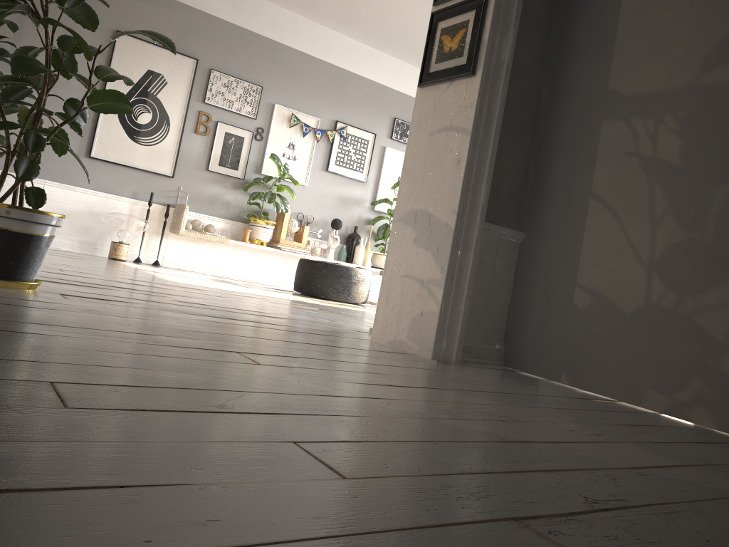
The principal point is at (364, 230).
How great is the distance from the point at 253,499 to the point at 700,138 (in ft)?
6.91

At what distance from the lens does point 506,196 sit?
2.76 m

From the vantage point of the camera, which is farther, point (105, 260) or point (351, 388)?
point (105, 260)

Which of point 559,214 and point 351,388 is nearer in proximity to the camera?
point 351,388

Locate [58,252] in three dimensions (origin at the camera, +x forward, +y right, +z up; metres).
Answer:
(5.27, -2.56, -0.18)

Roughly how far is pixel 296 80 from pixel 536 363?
518cm

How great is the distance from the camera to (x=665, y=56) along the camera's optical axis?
2413mm

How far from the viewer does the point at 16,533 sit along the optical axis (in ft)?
1.82

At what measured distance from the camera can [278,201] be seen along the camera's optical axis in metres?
7.00

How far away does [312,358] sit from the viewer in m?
1.94

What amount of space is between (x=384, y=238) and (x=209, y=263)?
206cm

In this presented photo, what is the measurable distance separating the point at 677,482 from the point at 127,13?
6.14 m

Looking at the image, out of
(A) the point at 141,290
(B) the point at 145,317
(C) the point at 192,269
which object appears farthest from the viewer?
(C) the point at 192,269

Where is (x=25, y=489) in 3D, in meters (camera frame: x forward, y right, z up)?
(0.65, -0.35, -0.27)

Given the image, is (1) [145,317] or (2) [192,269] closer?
(1) [145,317]

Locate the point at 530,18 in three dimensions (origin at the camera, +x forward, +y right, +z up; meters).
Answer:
(2.80, 0.74, 0.94)

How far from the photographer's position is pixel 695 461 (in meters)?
1.44

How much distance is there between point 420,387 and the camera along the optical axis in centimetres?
178

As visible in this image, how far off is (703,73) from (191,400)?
210 cm

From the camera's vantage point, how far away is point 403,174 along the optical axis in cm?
289

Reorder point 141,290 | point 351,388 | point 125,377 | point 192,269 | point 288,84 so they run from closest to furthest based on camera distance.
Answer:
point 125,377, point 351,388, point 141,290, point 192,269, point 288,84

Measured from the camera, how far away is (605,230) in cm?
248

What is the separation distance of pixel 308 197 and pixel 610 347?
5.16 m
